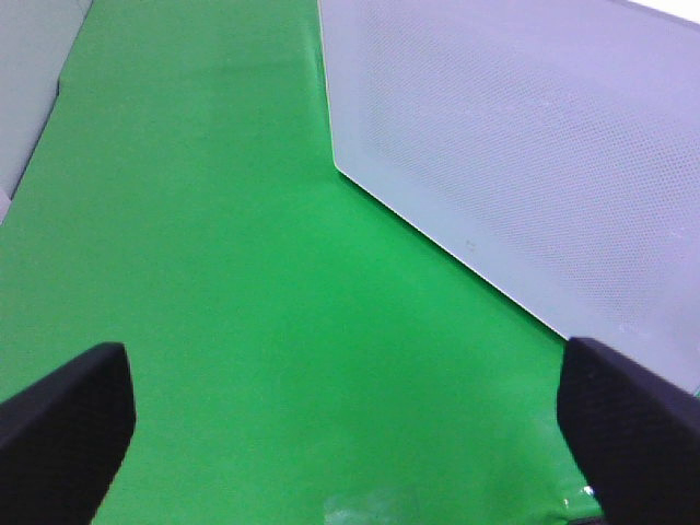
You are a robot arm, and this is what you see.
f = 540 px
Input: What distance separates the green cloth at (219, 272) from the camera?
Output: 48.4 cm
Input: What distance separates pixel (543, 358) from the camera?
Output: 40.6 cm
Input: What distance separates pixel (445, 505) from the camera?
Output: 34.3 cm
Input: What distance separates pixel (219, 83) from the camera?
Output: 69.1 cm
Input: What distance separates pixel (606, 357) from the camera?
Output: 10.6 cm
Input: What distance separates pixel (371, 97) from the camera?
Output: 43.8 cm
